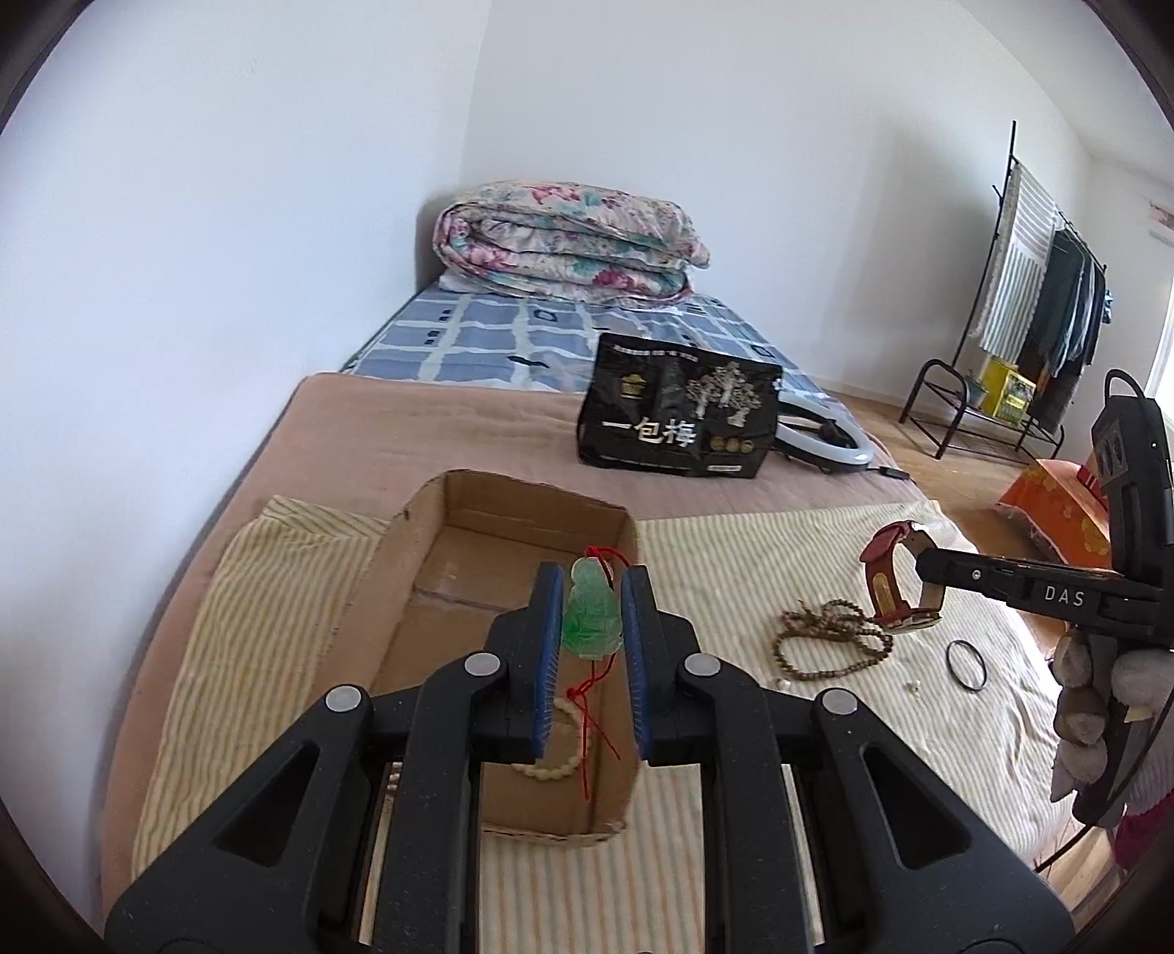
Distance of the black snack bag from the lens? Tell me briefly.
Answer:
Depth: 20.1 in.
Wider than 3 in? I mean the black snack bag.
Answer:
yes
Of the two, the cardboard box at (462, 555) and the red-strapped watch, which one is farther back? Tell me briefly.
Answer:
The cardboard box is the more distant one.
